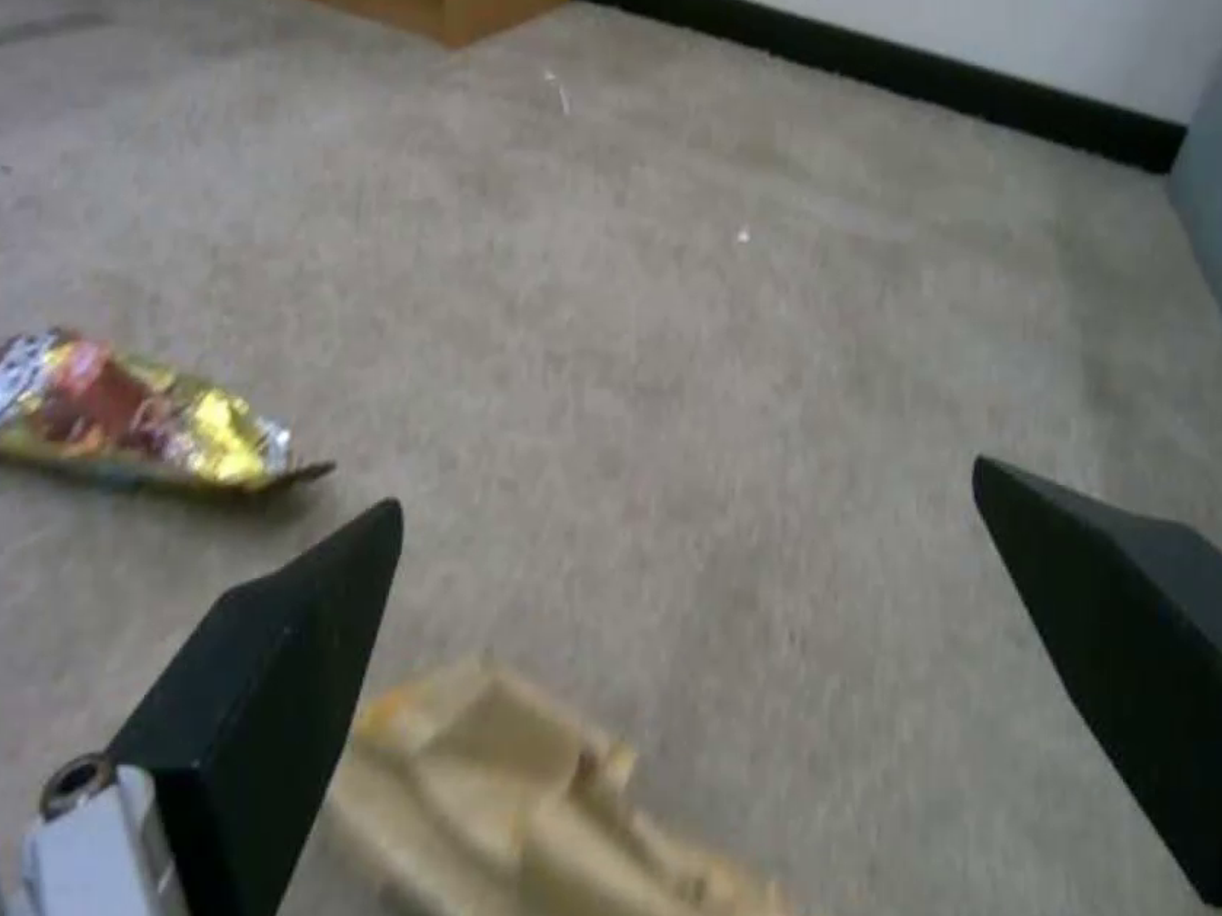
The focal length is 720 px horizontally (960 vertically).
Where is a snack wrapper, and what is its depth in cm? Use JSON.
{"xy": [111, 411], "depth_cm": 34.2}
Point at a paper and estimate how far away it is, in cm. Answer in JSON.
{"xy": [517, 790], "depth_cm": 20.3}
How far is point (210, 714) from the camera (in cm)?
7.7
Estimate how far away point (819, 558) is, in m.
0.364
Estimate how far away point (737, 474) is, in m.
0.399
